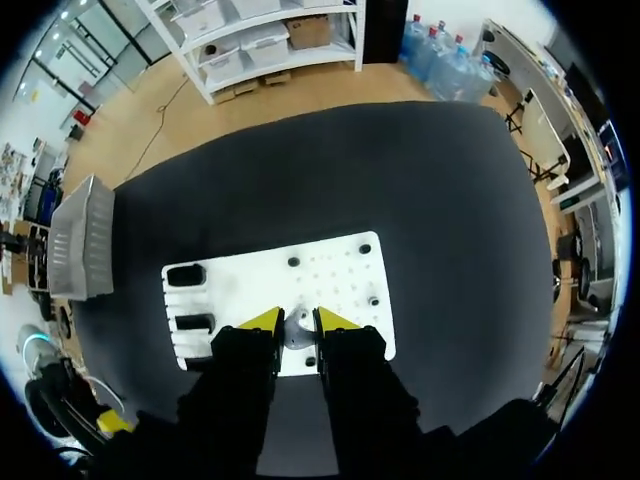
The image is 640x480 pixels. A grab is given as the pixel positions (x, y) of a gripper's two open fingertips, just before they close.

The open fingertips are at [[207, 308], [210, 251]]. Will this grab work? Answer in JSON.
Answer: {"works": false, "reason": "slips"}

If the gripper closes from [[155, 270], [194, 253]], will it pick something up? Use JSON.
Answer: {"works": false, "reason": "slips"}

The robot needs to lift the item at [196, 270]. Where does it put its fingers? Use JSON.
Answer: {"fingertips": [[187, 258], [191, 294]]}

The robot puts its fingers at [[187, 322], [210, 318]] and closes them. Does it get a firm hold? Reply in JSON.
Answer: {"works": false, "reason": "too_narrow"}

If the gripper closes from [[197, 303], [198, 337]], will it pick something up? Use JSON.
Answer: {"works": true}

